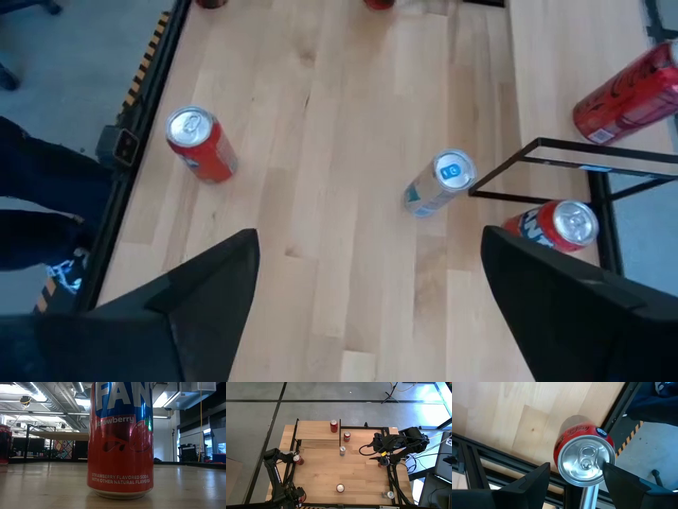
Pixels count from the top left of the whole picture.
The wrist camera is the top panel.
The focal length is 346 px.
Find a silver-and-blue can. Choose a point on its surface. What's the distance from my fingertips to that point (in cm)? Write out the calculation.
Where the fingertips would meet: at (371, 250), depth ~ 10.9 cm
Silver-and-blue can: at (440, 183), depth ~ 40.3 cm
Ahead = object depth - fingertip depth = 40.3 - 10.9 = 29.4 cm
Right of the fingertips ~ 10.9 cm
Down from the fingertips ~ -2.8 cm
Total distance = sqrt(ahead**2 + right**2 + down**2) = sqrt(29.4**2 + 10.9**2 + (-2.8)**2) = 31.5 cm
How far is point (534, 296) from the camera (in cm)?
8.2
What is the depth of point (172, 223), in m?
0.490
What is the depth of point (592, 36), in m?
0.469
